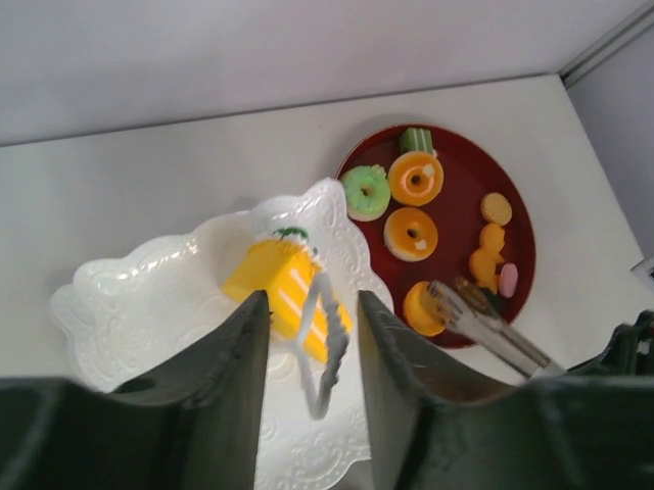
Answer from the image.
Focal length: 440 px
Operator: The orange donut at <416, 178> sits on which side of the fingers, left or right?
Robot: For the orange donut at <416, 178>, it's right.
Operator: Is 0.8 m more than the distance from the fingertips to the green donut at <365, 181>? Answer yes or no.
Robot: Yes
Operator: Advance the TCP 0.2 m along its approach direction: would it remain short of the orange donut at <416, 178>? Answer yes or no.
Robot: Yes
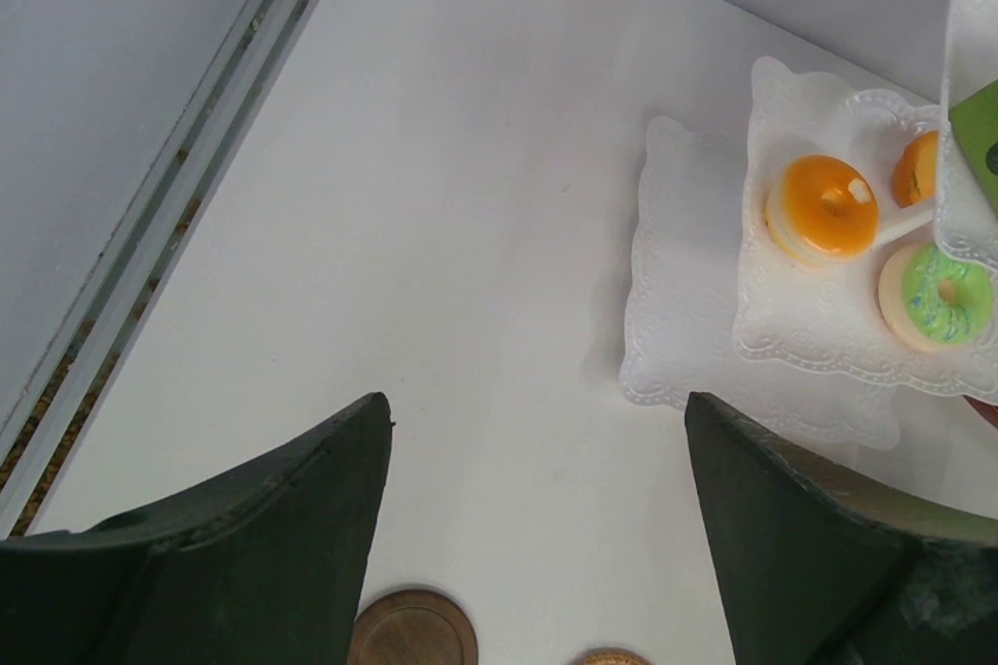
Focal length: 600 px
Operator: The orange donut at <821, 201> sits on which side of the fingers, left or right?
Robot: For the orange donut at <821, 201>, it's right.
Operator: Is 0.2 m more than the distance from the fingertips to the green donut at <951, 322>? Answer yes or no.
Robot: No
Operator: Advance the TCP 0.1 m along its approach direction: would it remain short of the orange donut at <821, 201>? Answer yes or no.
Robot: Yes
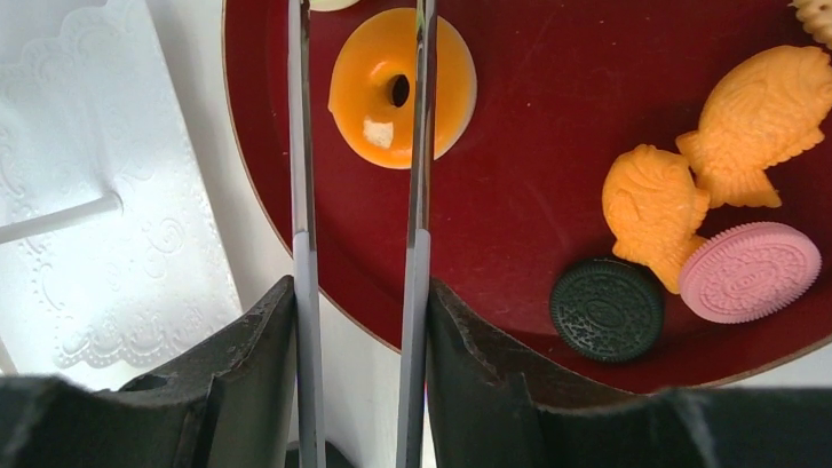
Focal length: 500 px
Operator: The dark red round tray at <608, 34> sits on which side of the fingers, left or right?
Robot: For the dark red round tray at <608, 34>, it's right.
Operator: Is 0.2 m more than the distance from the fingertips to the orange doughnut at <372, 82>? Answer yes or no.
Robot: Yes
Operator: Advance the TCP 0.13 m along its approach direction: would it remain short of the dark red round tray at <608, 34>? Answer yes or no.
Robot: No
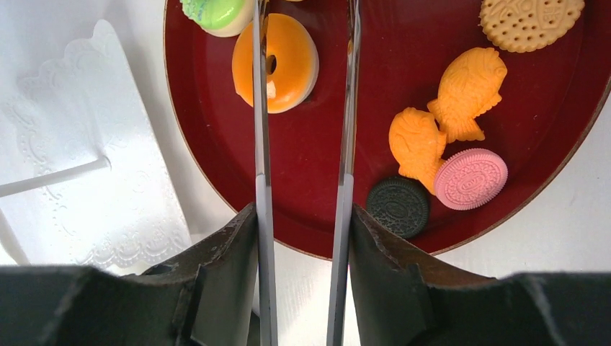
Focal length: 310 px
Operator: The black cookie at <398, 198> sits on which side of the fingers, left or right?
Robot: For the black cookie at <398, 198>, it's right.
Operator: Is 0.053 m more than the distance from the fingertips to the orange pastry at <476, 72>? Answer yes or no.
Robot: No
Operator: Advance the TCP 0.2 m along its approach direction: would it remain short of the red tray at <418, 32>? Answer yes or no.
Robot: No
